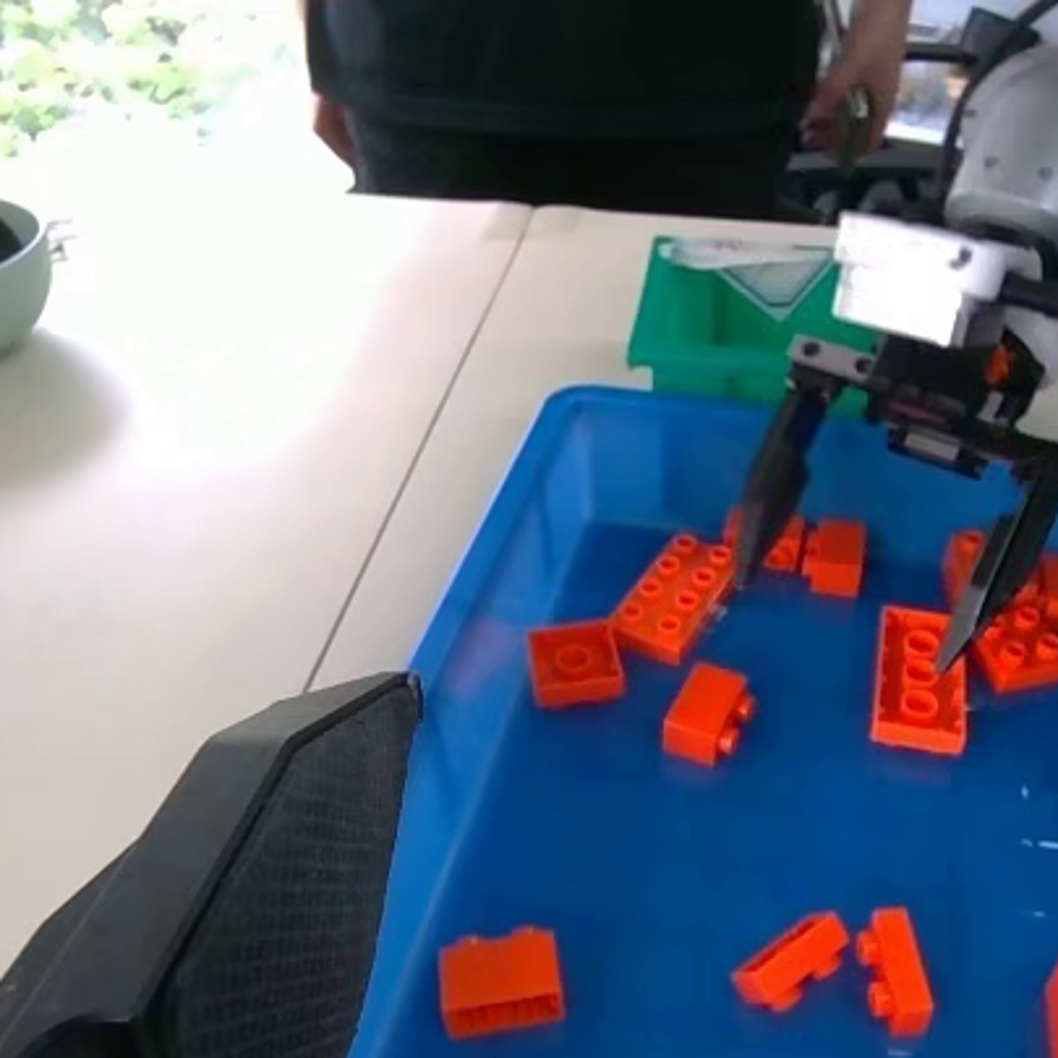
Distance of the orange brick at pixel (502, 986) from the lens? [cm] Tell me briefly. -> 25.5 centimetres from the camera.
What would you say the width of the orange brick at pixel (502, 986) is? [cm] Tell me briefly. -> Maybe 2.9 centimetres.
